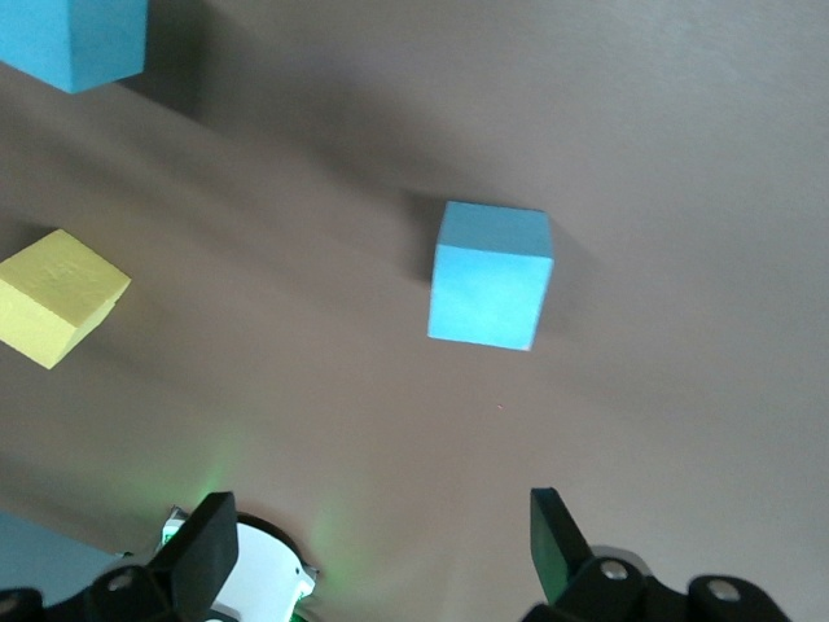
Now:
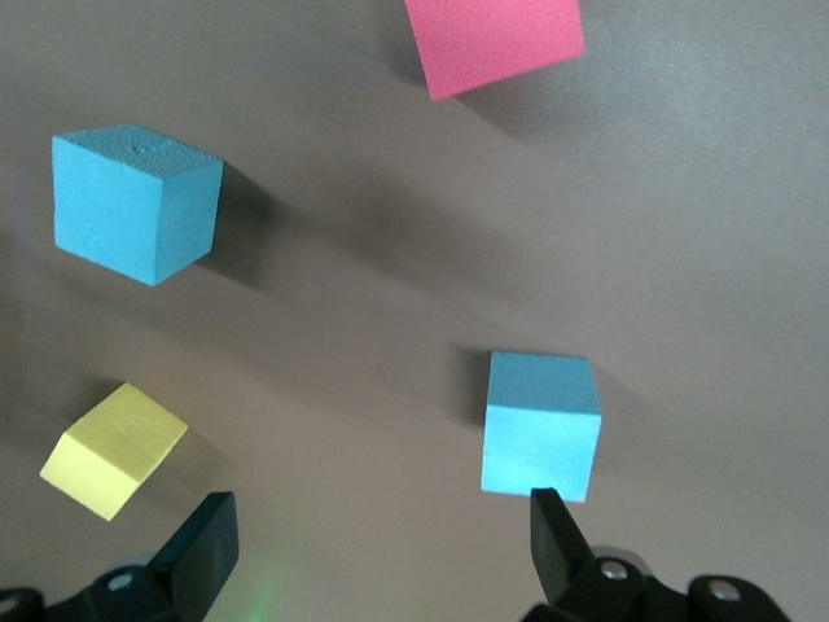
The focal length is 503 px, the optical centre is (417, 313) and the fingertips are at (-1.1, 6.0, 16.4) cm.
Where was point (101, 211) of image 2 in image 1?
out of view
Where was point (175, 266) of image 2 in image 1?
[98, 77]
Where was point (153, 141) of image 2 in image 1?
out of view
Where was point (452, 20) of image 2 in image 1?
out of view
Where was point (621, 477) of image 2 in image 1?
[568, 339]
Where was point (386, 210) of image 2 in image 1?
[338, 32]
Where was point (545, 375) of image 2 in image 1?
[500, 222]
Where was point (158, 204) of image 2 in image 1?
out of view
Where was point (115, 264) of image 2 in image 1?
[23, 65]
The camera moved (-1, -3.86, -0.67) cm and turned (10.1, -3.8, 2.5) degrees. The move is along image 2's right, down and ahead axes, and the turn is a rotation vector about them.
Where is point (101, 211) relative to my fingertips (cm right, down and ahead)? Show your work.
Match in image 1: out of view, so can't triangulate
Estimated depth ≈ 25.5 cm
Right of the camera ≈ -16.2 cm
Down from the camera ≈ -5.2 cm
Offset = (right, down, depth) − fingertips = (-16.2, -5.2, 25.5) − (-1.1, 6.0, 16.4) = (-15.1, -11.2, 9.1) cm
Would the fingertips close on that exact spot? no
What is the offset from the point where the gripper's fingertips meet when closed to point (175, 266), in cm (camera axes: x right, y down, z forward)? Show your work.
Match in image 1: (98, 77)
Lens distortion: small
Without the rotation = (98, 77) rotated by (-10.1, 3.8, -2.5) degrees = (153, 196)
Disparity in y = 196 − 266 = -70 px
Pixels from centre = 196 − 313 = -117 px
Depth = (focal length × move down − pixels from centre × move ahead) / disparity = (503 × (-3.86) − (-117) × (-0.67)) / (-70) = (-1941.58 − 78.39) / (-70) = -2019.97 / (-70) = 28.9 cm
Right of the camera = (x − centre x) × depth / focal length = (175 − 417) × 28.9 / 503 = -13.9 cm
Down from the camera = (y − centre y) × depth / focal length = (266 − 313) × 28.9 / 503 = -2.7 cm
Offset = (right, down, depth) − fingertips = (-13.9, -2.7, 28.9) − (-1.1, 6.0, 16.4) = (-12.8, -8.7, 12.5) cm
Would the fingertips close on that exact spot? no
